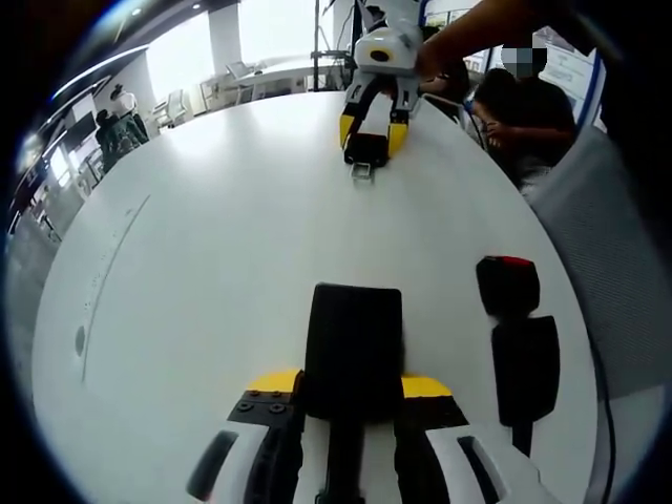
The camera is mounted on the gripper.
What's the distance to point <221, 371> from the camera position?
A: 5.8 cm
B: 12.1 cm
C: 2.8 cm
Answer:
B
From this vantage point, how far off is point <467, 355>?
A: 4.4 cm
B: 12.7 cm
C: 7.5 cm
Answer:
B
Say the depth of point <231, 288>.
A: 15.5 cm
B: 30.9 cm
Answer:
A
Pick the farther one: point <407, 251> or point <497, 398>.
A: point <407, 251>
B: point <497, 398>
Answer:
A
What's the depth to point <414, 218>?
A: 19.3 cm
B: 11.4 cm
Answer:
A
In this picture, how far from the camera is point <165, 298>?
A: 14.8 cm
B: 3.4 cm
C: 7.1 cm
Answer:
A
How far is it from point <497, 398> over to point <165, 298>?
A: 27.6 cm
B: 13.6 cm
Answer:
A
